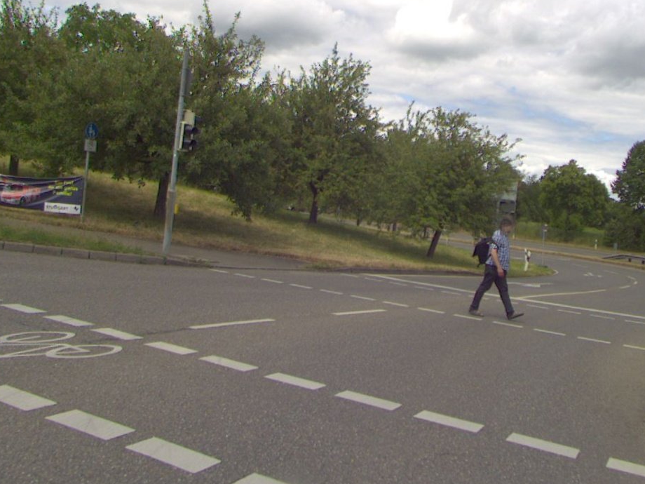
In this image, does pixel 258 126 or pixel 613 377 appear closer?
pixel 613 377

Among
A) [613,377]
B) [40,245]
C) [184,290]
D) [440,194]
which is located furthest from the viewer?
[440,194]

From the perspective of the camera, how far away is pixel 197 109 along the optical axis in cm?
1800

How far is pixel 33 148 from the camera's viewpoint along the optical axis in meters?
18.1

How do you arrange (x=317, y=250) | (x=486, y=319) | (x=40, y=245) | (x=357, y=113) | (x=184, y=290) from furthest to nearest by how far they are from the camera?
(x=357, y=113) → (x=317, y=250) → (x=40, y=245) → (x=486, y=319) → (x=184, y=290)

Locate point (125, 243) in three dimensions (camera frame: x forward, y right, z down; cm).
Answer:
(1727, -482, 1)

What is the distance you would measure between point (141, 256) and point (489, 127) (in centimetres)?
1964

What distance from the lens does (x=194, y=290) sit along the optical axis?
1121 cm

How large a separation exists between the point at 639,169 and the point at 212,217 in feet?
177

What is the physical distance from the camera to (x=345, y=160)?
29.7m

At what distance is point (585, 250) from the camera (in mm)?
72364

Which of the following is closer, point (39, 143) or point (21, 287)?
point (21, 287)

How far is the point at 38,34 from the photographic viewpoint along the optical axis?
26164 millimetres

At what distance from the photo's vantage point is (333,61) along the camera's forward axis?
3175 centimetres

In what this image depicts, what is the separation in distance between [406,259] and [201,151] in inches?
420

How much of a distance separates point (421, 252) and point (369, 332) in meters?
22.5

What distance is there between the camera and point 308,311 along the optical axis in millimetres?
10397

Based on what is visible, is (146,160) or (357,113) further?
(357,113)

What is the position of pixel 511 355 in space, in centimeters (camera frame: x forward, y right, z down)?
(858, 236, 135)

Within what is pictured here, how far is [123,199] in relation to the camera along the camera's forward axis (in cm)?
2694

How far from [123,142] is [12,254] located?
638cm

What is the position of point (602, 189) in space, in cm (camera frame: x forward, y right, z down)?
(7711, 3191, -576)

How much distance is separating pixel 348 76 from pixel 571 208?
177ft
